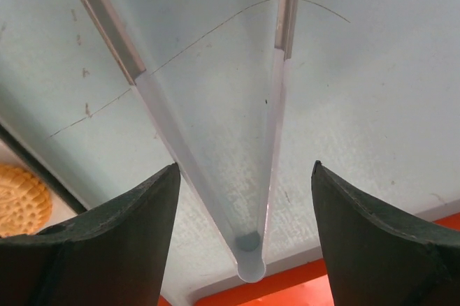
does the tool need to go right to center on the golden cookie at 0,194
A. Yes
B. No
B
